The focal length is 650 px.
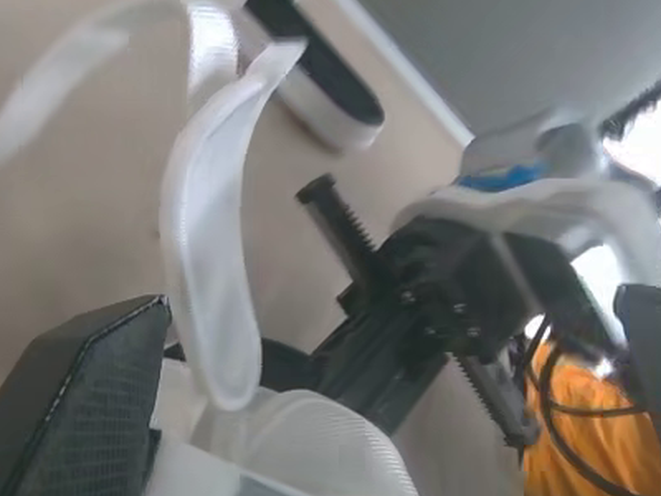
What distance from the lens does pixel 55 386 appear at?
0.07m

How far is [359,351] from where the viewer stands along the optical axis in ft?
0.70

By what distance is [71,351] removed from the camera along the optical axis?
72mm

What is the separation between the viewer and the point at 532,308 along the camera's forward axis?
218 mm

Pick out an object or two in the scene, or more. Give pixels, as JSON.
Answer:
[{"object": "strap", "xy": [209, 222]}]

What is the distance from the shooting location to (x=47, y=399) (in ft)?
0.21

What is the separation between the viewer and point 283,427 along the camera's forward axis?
0.16 meters

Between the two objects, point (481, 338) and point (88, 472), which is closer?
point (88, 472)

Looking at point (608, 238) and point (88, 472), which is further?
point (608, 238)

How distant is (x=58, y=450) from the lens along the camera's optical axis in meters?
0.06

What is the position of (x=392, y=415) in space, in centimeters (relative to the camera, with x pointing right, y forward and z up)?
(2.1, 21.6, -5.6)

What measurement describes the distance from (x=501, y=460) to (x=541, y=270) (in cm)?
23.3

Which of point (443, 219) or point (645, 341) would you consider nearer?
point (645, 341)

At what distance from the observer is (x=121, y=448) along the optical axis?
0.08 meters

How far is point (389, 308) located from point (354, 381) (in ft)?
0.10

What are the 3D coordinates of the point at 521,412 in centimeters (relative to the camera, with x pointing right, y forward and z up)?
(6.8, 22.5, -5.8)

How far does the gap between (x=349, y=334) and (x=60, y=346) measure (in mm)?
152

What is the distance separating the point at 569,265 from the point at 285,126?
0.950ft
